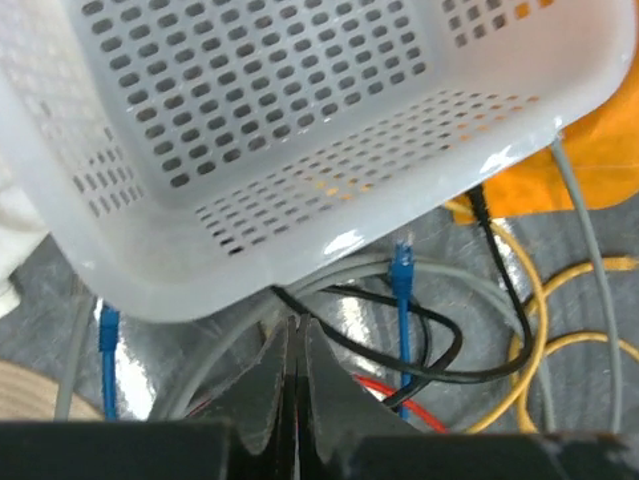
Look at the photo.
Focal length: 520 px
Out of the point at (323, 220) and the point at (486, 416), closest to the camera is the point at (323, 220).
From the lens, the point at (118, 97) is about 262 millimeters away.
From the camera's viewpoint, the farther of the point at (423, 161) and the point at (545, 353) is the point at (545, 353).
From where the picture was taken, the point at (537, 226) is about 366 millimeters away.
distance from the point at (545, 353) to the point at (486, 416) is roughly 63 millimeters
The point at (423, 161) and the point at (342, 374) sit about 150 millimeters from each other.
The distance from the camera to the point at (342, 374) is 100 millimeters.
